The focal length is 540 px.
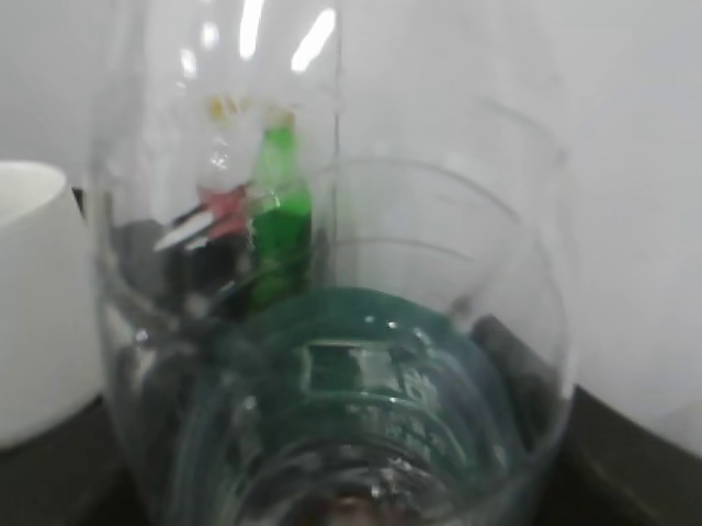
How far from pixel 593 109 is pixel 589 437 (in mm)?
355

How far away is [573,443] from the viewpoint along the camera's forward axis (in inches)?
2.78

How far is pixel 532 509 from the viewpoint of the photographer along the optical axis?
7.9 centimetres

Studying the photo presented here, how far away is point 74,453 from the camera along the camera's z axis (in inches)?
2.79

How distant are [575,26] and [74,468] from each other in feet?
1.278

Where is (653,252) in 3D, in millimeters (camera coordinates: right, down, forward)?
(216, 7, 390)

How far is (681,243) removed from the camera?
0.376 metres

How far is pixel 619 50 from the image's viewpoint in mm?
355

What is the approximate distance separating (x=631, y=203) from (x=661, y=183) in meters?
0.024

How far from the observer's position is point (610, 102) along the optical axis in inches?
14.55

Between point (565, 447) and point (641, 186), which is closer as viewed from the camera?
point (565, 447)

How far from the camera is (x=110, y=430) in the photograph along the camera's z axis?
0.252ft

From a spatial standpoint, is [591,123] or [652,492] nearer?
[652,492]

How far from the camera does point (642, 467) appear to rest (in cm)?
6.4

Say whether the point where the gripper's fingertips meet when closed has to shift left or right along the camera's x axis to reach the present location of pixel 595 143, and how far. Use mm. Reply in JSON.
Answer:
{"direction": "right", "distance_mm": 173}

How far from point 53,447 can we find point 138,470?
0.040ft

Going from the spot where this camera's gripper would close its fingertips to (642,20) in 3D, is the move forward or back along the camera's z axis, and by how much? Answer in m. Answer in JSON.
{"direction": "forward", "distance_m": 0.219}

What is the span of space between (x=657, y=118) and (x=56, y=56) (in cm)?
47.3

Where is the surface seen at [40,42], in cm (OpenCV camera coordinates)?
(-26.8, -17.2, 46.4)

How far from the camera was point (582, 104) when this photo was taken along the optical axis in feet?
1.243

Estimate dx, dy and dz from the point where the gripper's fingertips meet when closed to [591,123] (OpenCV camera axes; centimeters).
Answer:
(16.8, -11.0, 26.0)

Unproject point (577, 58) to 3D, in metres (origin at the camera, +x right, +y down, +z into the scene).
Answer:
(0.152, -0.126, 0.369)

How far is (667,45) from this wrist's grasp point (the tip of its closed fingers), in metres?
0.327

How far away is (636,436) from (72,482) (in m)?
0.071
